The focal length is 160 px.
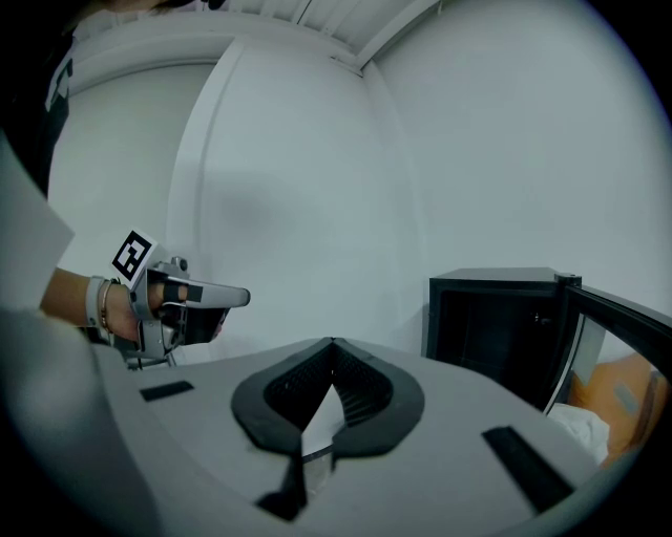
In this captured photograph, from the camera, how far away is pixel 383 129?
2.756ft

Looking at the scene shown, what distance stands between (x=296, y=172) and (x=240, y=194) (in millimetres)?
243

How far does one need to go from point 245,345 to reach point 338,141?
100.9 cm

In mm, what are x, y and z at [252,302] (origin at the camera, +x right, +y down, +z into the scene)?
(-282, 135, 495)

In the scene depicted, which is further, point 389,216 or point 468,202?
point 389,216

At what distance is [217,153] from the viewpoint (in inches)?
16.82

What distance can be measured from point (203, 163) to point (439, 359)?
1060 mm

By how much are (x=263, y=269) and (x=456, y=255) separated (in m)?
0.83

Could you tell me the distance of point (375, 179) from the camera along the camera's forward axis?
2.689 feet

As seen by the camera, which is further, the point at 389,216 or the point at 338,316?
the point at 389,216

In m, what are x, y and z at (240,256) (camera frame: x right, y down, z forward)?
(-0.316, -0.023, 0.483)

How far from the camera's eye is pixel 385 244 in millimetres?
832

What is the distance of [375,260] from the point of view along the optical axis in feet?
2.59

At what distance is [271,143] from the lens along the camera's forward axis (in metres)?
0.53

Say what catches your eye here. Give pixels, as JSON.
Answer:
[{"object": "fridge", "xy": [494, 321]}]

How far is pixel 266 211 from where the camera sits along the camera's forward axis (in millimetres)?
529

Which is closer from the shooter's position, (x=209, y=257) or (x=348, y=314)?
(x=209, y=257)

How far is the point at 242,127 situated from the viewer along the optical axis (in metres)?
0.46
